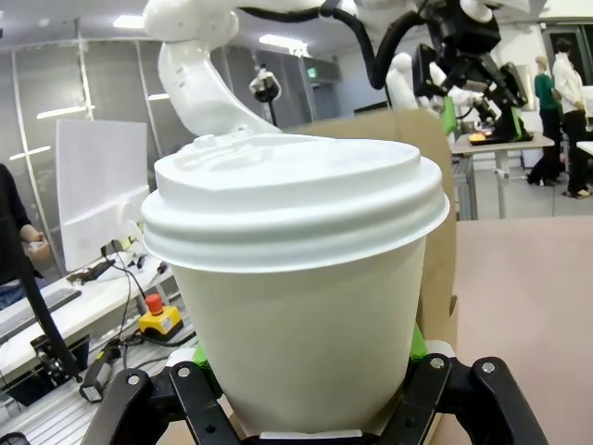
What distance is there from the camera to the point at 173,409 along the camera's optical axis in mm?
99

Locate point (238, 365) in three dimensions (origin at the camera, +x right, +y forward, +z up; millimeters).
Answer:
(-16, 88, -38)

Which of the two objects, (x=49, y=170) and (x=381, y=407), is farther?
(x=49, y=170)

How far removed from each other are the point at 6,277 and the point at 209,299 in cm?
133.4

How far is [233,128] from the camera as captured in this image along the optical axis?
1.900ft

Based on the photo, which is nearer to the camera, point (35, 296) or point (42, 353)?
point (35, 296)

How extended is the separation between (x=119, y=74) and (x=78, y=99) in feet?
1.764

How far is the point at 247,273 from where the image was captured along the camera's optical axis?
6.8 centimetres

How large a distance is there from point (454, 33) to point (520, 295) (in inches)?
12.27

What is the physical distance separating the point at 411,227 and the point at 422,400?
53mm

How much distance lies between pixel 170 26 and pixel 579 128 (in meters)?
4.034

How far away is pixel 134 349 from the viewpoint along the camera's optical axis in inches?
28.00

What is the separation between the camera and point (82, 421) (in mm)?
473

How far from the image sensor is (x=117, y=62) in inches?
108.72

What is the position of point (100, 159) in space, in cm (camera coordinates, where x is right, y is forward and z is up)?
(-55.6, 83.5, 20.2)

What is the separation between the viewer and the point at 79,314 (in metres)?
0.710

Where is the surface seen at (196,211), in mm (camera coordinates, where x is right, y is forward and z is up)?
(-22, 74, 4)

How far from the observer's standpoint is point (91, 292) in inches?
33.80

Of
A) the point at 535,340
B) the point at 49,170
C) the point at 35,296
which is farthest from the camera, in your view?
the point at 49,170

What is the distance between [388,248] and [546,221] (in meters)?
0.629

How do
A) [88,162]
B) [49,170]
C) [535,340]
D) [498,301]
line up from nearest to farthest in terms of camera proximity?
[535,340]
[498,301]
[88,162]
[49,170]

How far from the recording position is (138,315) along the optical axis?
0.817 metres

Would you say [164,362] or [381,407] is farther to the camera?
[164,362]
